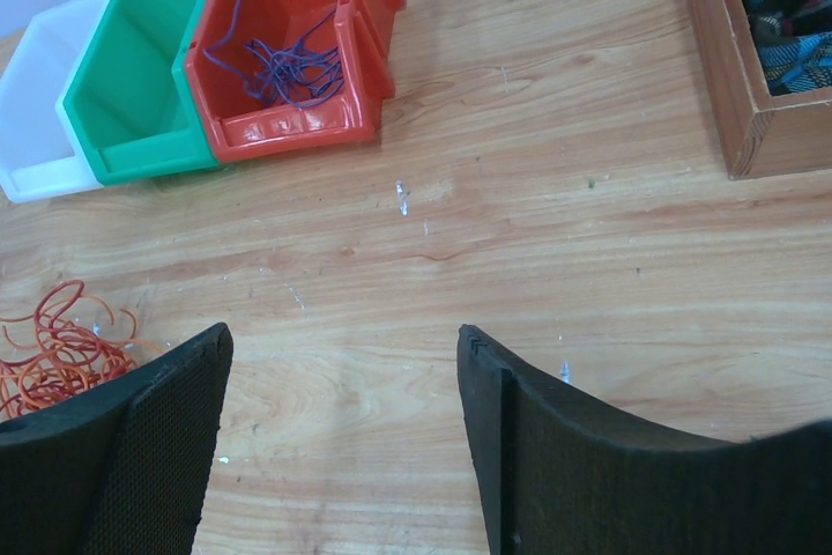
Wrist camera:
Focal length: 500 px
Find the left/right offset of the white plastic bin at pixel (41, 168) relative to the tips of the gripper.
27.3 cm left or so.
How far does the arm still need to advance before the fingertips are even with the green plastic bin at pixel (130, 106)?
About 29.7 cm, forward only.
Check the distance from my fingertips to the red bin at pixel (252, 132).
I estimate 22.6 cm.
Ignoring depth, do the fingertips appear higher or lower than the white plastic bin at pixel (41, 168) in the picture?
The fingertips are lower in the picture.
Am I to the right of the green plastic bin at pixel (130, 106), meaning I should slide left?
Yes
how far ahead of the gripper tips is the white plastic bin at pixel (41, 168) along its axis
26.0 cm in the pointing direction.
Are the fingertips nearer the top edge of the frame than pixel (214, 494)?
Yes.
